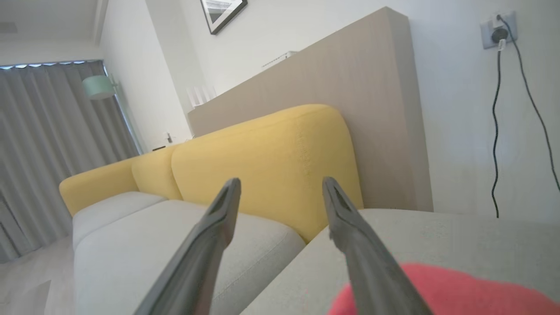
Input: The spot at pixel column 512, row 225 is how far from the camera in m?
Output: 0.37 m
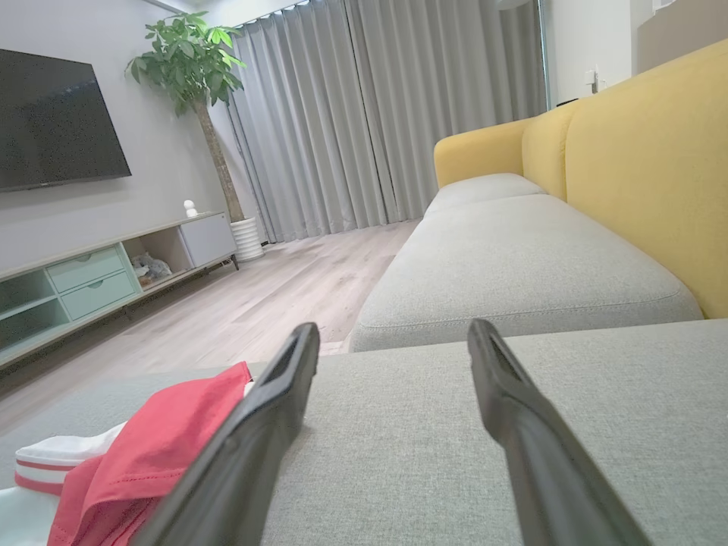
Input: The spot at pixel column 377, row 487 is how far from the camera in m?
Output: 0.24 m
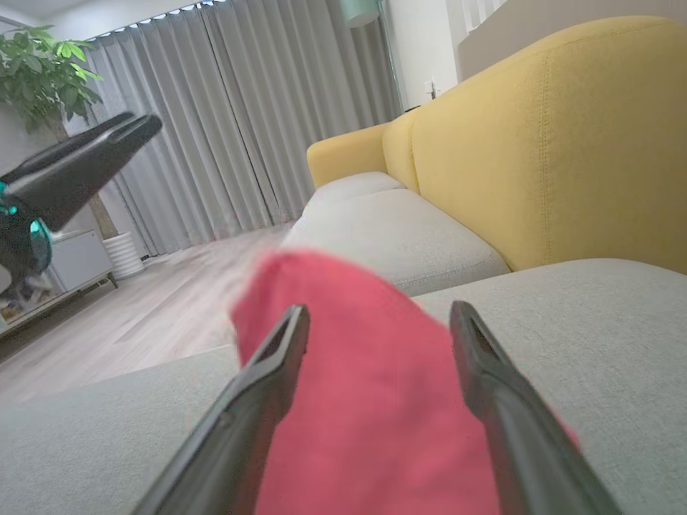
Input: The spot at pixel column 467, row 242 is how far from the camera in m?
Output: 0.72 m
